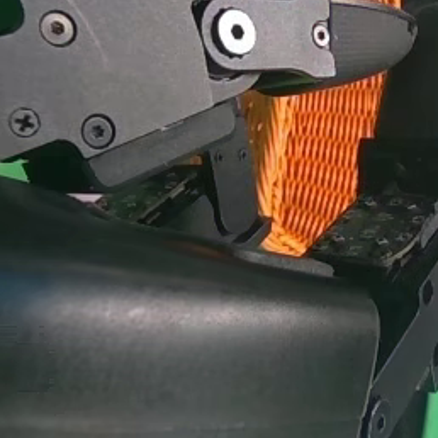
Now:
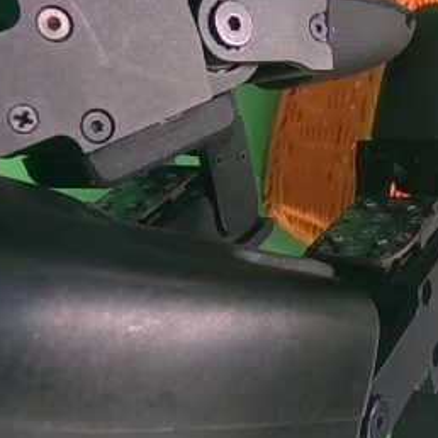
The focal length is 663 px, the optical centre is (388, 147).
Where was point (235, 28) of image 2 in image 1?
moved
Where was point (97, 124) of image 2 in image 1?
moved
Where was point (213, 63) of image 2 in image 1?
on the gripper
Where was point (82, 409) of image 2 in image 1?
on the gripper
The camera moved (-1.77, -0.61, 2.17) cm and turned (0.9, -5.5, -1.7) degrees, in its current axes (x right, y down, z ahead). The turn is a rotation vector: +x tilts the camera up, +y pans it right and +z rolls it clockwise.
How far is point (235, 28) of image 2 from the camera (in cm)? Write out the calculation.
In image 1: it moved, so can't triangulate
Depth by eye ≈ 11.2 cm
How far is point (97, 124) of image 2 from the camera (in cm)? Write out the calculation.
In image 1: it moved, so can't triangulate
Depth by eye ≈ 9.4 cm
